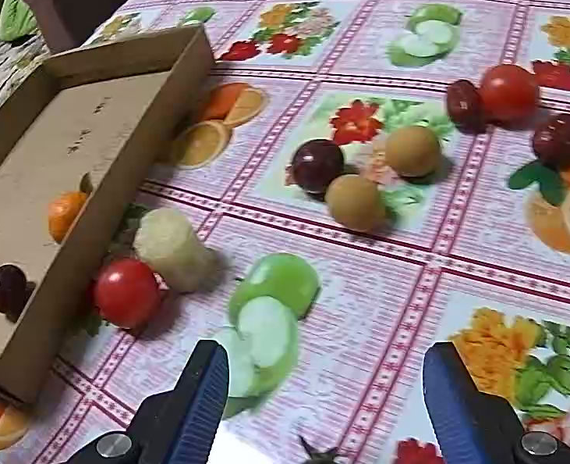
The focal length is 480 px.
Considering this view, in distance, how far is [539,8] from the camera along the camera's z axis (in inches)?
11.63

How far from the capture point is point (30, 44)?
6.634 ft

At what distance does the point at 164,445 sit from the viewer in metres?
0.078

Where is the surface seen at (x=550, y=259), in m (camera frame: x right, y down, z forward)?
(0.113, 0.012, 0.183)

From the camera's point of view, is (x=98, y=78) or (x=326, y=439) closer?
(x=326, y=439)

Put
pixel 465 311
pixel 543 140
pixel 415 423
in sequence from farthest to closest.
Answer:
pixel 543 140 > pixel 465 311 > pixel 415 423

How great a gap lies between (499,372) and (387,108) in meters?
0.171

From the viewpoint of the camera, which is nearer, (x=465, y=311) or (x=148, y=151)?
(x=465, y=311)

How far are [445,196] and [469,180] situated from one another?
1.6cm

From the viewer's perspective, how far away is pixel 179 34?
1.196 feet

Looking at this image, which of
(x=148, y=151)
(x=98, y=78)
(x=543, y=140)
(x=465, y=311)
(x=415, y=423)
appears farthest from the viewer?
(x=98, y=78)

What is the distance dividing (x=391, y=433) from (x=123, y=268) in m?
0.140

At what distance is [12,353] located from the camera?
199mm

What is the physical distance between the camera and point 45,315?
0.721 feet

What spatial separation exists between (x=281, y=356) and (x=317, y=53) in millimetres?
234

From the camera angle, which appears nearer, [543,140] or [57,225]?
[543,140]

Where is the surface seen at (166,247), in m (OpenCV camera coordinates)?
(-0.054, 0.007, 0.216)

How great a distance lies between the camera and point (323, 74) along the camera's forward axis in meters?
0.320

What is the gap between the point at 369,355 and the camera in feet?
0.605

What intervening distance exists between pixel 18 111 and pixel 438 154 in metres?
0.389

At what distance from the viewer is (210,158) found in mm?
297

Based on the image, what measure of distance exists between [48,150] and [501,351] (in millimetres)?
364

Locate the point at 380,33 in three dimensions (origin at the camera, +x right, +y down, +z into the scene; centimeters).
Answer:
(7.0, -14.8, 33.2)
